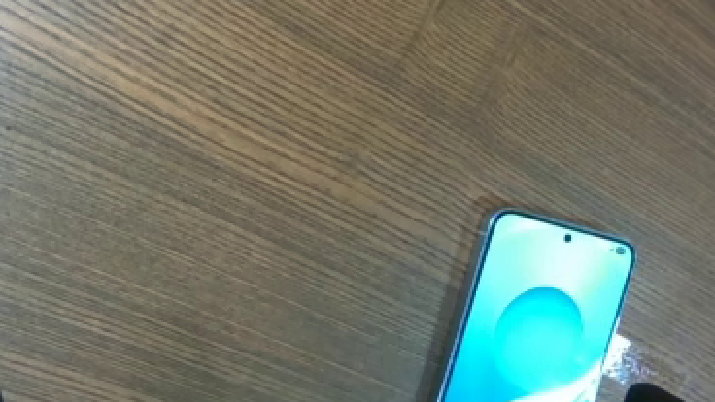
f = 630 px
Of the surface at (399,177) and the surface at (4,100), which lies nearer to the camera?

surface at (4,100)

Is the phone near (525,395) at less than 63cm from the camera? (yes/no)

yes

Tell me if the surface at (327,146) is beyond 30cm from the camera. (yes/no)

no

